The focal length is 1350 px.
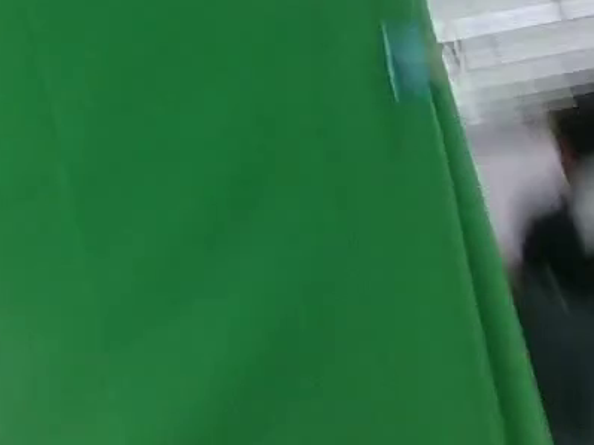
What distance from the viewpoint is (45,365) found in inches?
26.30

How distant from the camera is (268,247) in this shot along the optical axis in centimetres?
66.0

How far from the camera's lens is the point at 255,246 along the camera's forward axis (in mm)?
662

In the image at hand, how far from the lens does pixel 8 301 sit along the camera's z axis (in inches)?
26.45

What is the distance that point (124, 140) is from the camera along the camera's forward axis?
674 millimetres

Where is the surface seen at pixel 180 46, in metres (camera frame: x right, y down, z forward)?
(-0.059, -0.089, 0.675)

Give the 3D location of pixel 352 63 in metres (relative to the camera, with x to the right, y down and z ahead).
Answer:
(0.027, -0.079, 0.666)

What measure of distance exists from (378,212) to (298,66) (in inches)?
3.28

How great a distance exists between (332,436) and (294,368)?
0.120 feet

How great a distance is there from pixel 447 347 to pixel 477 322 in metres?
0.02

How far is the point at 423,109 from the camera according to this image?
0.66 m

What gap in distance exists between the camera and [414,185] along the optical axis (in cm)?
65.5

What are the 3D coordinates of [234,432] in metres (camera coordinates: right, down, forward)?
(-0.030, 0.100, 0.651)

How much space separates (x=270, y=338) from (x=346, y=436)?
0.06 m

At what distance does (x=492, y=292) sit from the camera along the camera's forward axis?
0.65 meters

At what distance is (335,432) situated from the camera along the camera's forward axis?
0.65 metres

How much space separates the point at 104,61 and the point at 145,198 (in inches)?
2.88

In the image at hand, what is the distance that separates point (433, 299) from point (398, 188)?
0.184 ft
